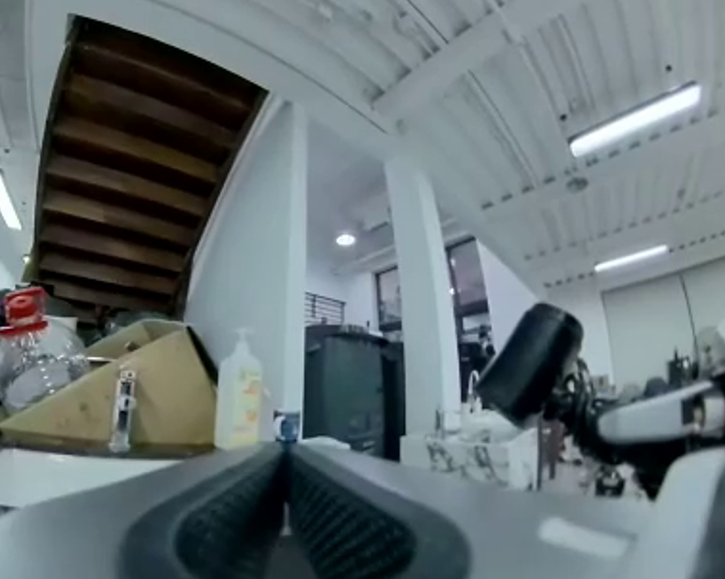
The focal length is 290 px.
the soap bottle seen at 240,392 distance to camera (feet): 2
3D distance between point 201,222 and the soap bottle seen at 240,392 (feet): 6
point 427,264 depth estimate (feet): 6
